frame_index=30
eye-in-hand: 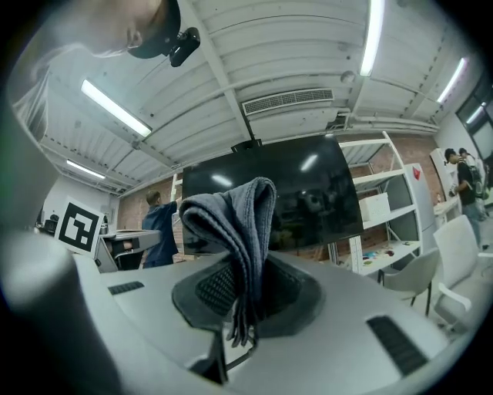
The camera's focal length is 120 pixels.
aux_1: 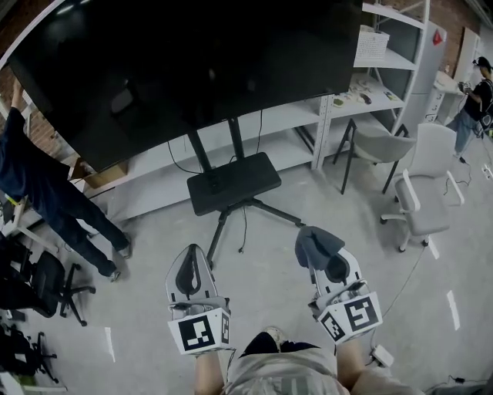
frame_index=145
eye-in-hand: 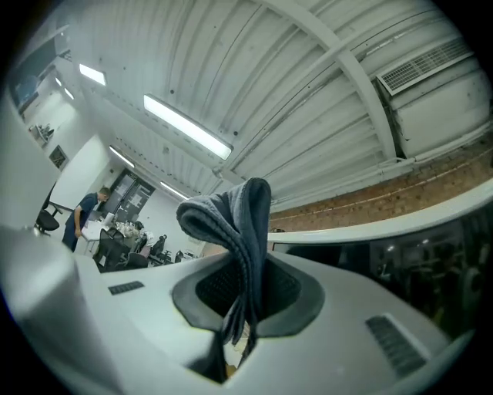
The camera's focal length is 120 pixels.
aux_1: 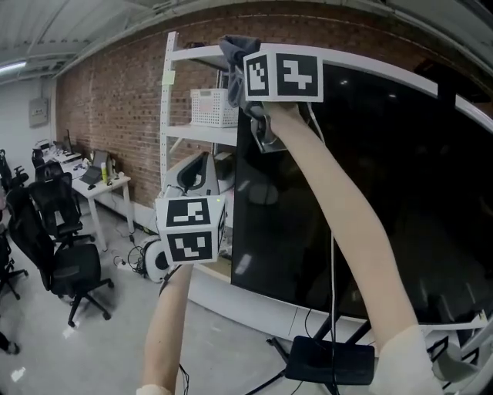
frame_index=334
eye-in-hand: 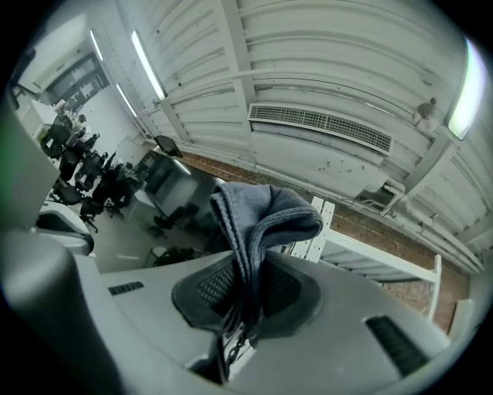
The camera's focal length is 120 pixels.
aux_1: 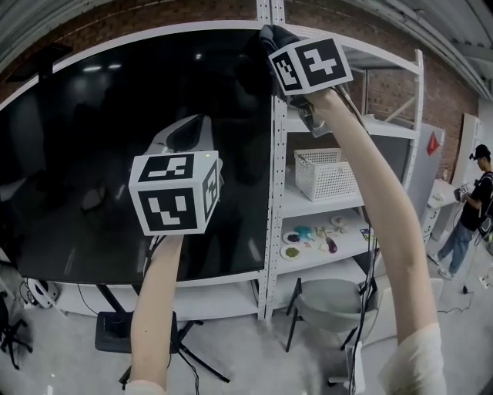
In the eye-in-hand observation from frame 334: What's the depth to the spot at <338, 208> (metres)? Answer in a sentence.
The depth of the spot at <338, 208> is 1.12 m.
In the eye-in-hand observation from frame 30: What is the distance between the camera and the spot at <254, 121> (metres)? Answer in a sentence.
Looking through the camera, the spot at <254, 121> is about 1.51 m away.
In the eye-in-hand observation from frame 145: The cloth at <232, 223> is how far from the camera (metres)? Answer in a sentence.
The cloth at <232, 223> has a depth from the camera of 0.09 m.
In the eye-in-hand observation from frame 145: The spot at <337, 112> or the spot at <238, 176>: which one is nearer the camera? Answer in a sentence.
Of the spot at <238, 176> and the spot at <337, 112>, the one nearer the lens is the spot at <337, 112>.
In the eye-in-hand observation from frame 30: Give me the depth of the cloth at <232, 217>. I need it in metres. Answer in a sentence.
The distance between the lens and the cloth at <232, 217> is 0.09 m.
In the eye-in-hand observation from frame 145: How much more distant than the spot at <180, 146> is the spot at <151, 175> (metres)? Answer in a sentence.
Subtracting the depth of the spot at <180, 146> from that of the spot at <151, 175> gives 1.91 m.
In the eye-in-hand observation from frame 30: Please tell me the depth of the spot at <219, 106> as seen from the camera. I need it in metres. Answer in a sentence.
The spot at <219, 106> is at a depth of 1.51 m.
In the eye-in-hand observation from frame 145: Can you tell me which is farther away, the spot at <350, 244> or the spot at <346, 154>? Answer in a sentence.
Measured from the camera, the farther of the spot at <350, 244> and the spot at <346, 154> is the spot at <346, 154>.
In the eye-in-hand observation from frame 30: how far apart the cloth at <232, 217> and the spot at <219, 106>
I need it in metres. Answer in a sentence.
The vector from the cloth at <232, 217> to the spot at <219, 106> has a length of 2.02 m.
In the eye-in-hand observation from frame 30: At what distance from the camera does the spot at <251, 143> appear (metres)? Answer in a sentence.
The photo places the spot at <251, 143> at a depth of 0.88 m.
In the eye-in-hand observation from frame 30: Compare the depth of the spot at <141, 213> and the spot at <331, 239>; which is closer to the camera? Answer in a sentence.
Of the spot at <331, 239> and the spot at <141, 213>, the one nearer the lens is the spot at <331, 239>.
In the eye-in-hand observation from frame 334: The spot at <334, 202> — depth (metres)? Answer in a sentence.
The spot at <334, 202> is at a depth of 1.11 m.
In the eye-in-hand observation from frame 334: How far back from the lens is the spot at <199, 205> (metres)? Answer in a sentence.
The camera is separated from the spot at <199, 205> by 0.17 m.
